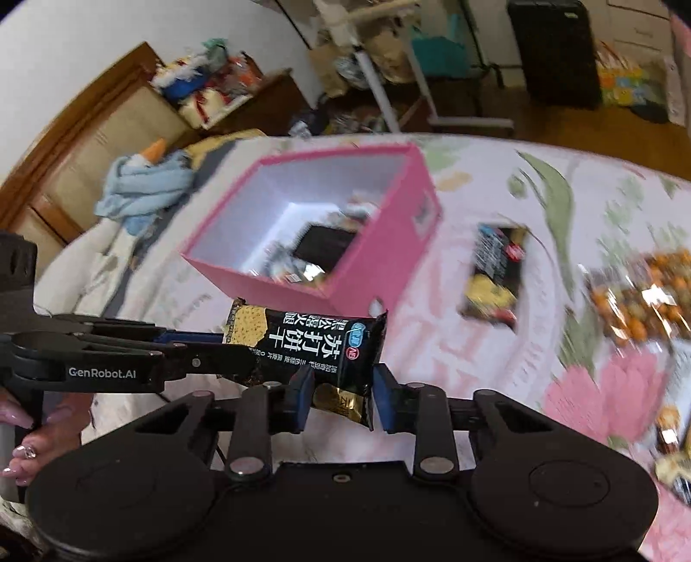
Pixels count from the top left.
Give me the range from the camera to the surface at (365, 189). [cm]
43 centimetres

Estimate depth: the surface at (569, 297). [cm]
25 centimetres

nearer the camera? the surface at (496, 233) or the surface at (112, 290)
the surface at (496, 233)

